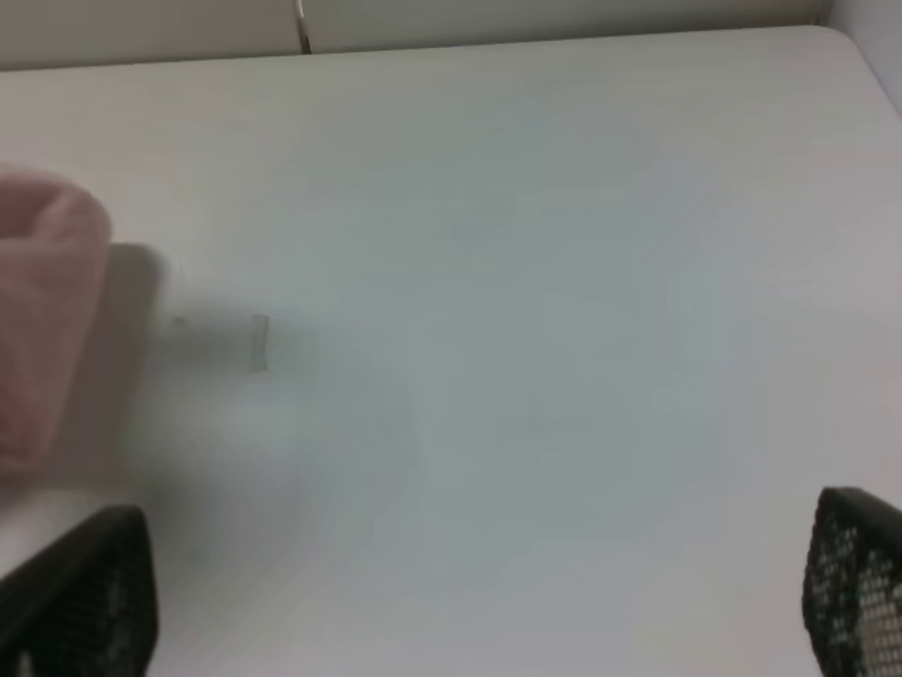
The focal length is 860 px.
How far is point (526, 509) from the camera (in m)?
0.419
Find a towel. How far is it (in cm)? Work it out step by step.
Pixel: (54, 226)
Opposite edges: (54, 177), (54, 436)
Apparent size = 436 - 177 = 259 px
True size ~ 14.3 cm
Depth = focal length * true size / apparent size = 860 * 14.3 / 259 = 47.5 cm
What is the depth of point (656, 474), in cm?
43.1
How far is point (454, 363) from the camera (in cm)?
47.7
